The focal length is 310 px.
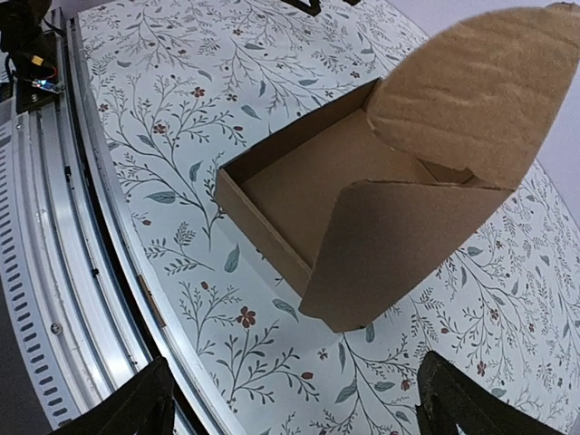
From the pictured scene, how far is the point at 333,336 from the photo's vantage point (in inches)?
11.15

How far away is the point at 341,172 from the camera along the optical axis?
14.26 inches

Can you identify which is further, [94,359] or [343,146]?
[343,146]

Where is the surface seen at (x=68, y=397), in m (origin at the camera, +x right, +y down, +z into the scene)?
(-0.205, 0.167, 0.198)

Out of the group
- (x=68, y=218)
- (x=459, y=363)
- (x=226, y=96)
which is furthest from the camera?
(x=226, y=96)

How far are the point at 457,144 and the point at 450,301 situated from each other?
31.4cm

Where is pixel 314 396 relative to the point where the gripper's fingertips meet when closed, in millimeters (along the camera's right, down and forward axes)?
(21, 116, 162)

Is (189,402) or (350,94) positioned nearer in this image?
(189,402)

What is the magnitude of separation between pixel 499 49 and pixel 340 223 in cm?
7.6

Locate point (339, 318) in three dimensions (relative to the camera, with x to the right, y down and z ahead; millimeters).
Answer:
(37, 79, 226)

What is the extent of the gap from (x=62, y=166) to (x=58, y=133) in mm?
55

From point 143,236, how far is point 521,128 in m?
0.30

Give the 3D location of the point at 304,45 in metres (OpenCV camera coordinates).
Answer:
(0.021, -0.283, 0.463)

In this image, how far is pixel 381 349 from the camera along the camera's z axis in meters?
0.29

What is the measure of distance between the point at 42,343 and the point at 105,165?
203 millimetres

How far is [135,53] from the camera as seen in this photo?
0.38 meters

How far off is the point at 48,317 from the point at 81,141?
212 millimetres

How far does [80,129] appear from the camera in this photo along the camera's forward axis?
12.59 inches

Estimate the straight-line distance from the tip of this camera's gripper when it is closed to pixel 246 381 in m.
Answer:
0.19

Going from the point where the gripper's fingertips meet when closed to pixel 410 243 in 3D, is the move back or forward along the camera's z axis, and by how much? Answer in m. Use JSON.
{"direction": "forward", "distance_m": 0.023}

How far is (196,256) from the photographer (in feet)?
0.94

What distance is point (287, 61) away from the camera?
437mm

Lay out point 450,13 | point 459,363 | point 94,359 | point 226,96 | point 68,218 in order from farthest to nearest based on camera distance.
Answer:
point 450,13 > point 226,96 > point 459,363 > point 68,218 > point 94,359

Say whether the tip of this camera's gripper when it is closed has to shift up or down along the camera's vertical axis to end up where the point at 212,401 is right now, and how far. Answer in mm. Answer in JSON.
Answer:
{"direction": "down", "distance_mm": 112}

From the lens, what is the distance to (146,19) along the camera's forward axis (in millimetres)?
424

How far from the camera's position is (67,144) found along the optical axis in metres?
0.30

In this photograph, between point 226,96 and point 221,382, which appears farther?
point 226,96
